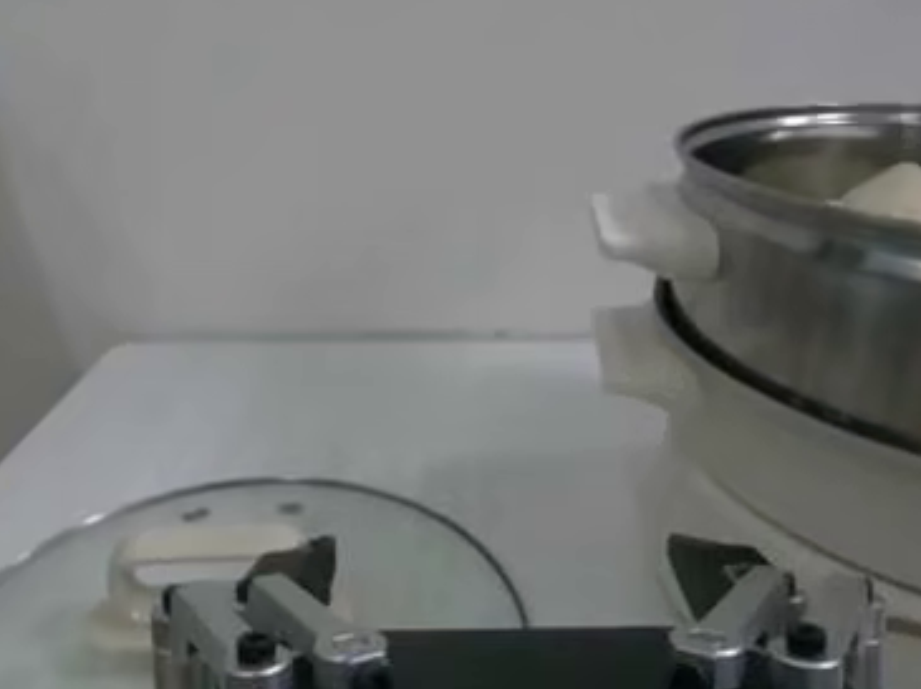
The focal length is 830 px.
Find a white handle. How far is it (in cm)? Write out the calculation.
Position in the image: (652, 233)
Opposite edges: (596, 232), (715, 232)
Size in pixels = 715 - 596 = 119 px
Physical size: about 4.7 cm
Distance = focal length * physical size / size in pixels = 830 * 4.7 / 119 = 32.8 cm
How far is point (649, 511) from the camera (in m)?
0.483
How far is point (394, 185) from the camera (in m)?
0.654
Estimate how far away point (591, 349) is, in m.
0.683
